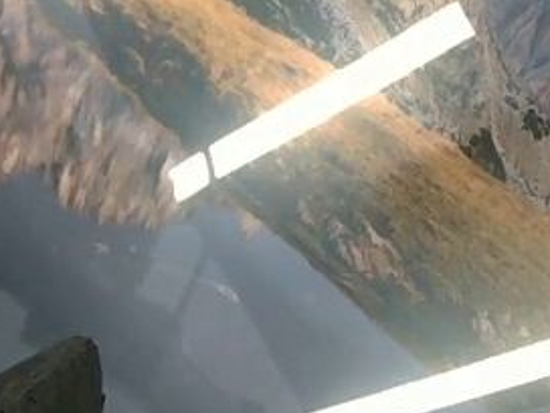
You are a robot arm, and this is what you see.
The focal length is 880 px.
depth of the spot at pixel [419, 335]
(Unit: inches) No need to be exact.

~7in

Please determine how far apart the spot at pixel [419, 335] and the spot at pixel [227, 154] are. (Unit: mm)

~59mm

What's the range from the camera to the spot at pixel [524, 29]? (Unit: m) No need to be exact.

~0.16m

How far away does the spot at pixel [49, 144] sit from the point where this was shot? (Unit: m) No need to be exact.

~0.23m

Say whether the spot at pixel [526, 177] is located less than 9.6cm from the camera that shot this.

no

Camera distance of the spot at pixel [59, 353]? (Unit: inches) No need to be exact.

~5in

